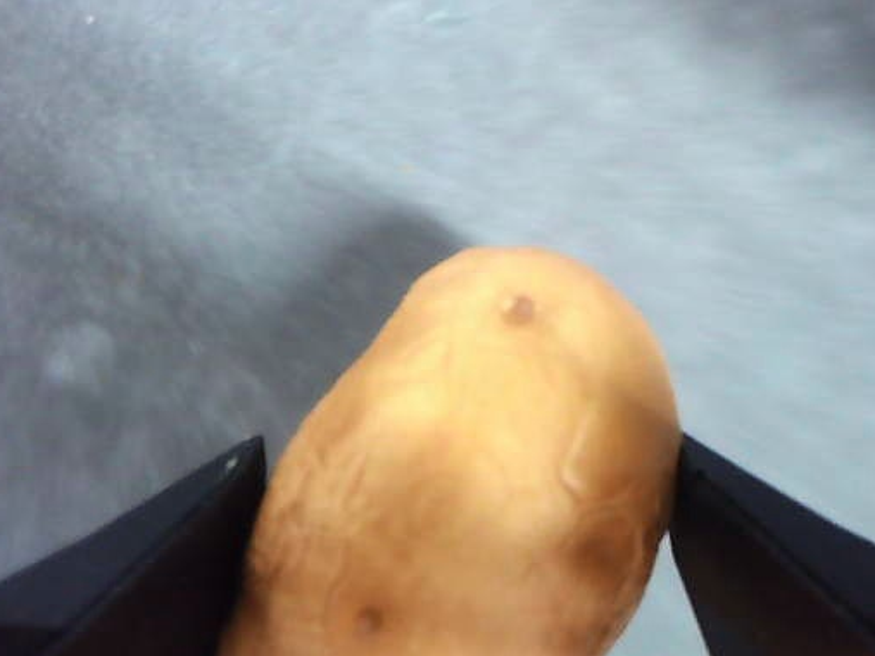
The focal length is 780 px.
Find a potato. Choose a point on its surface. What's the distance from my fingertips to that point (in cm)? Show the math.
Where the fingertips would meet: pixel (461, 460), depth ≈ 13.3 cm
Potato: pixel (466, 508), depth ≈ 9.4 cm
Forward = object depth − fingertip depth = 9.4 − 13.3 = -3.9 cm
Right of the fingertips ≈ 0.1 cm
Down from the fingertips ≈ -0.2 cm
Straight-line distance = √(forward² + right² + down²) = √((-3.9)² + 0.1² + (-0.2)²) = 3.9 cm
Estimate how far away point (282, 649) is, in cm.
9.4
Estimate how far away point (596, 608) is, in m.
0.10
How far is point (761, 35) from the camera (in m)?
0.21
